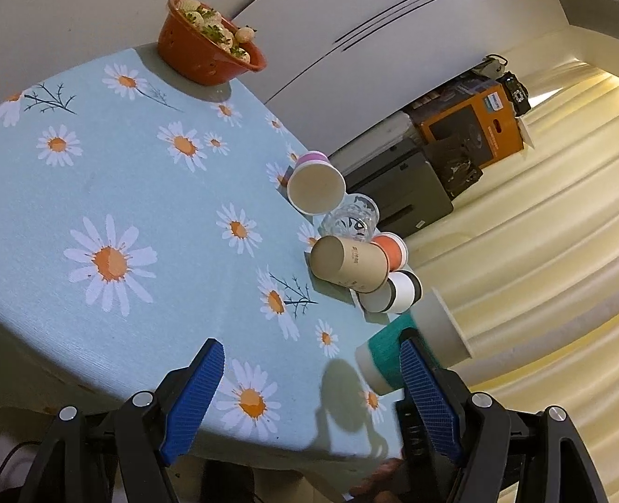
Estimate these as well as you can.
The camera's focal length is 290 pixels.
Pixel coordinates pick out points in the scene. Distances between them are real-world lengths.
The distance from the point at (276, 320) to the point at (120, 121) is 23.1 cm.
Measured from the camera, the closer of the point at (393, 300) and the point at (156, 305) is the point at (156, 305).
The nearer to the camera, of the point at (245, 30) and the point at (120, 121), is the point at (120, 121).
